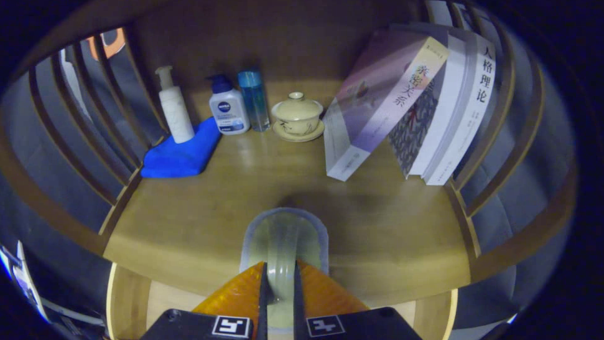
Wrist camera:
Query: Say which is nearer to the lens: the NIVEA bottle at (229, 113) or the surface at (345, 324).
Result: surface at (345, 324)
Query: Need depth of the translucent roll at (283, 245) from the camera. [centimeters] Leave out the unit.
Result: 12.8
Query: distance from camera to the surface at (259, 227), in centimeters? Leave out the unit.
Result: 16.3
Query: The surface at (141, 302) — depth, in centimeters? Leave out the unit.
Result: 18.3
Query: how far away is the surface at (123, 240) from the camera in this shot
[centimeters] Leave out the unit.
Result: 19.0
Query: Which is more close to camera, the surface at (297, 285) or the surface at (368, 111)?
Result: surface at (297, 285)
Query: How far off is the surface at (259, 269) from whoever took this picture, in centimeters? Leave out the unit.
Result: 11.7
